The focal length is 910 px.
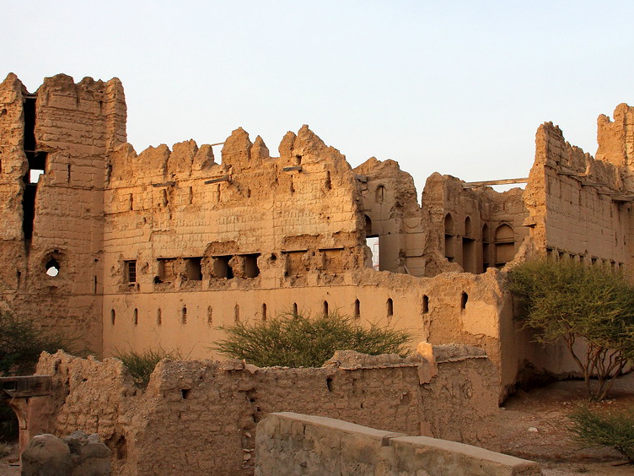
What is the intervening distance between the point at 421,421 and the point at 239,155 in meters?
12.9

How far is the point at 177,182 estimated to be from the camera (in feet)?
81.1

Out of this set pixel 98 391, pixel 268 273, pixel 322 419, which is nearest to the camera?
pixel 322 419

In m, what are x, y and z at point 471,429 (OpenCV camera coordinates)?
(2.22, 2.75, 13.03)

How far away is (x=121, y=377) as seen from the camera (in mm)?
11027

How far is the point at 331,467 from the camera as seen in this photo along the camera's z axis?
8.57m

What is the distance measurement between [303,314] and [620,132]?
1147cm

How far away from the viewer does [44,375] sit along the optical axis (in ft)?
41.6

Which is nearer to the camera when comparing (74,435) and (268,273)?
(74,435)

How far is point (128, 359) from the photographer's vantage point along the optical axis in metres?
18.5

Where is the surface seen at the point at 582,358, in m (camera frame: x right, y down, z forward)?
(6.59, 2.98, 22.38)

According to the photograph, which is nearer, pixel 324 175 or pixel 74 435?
pixel 74 435

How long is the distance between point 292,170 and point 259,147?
1.59 meters

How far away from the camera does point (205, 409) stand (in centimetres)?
1054

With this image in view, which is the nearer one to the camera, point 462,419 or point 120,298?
point 462,419

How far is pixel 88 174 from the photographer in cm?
2578

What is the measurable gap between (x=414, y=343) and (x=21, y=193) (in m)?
12.2

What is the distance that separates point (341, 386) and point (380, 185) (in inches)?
463

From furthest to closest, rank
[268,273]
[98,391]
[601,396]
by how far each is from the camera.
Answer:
1. [268,273]
2. [601,396]
3. [98,391]

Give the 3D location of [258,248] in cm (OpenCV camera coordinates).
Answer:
(-147, 26, 2292)

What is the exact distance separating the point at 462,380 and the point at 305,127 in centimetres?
1082

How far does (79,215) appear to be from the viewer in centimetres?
2565

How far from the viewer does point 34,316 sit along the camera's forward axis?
2470 cm
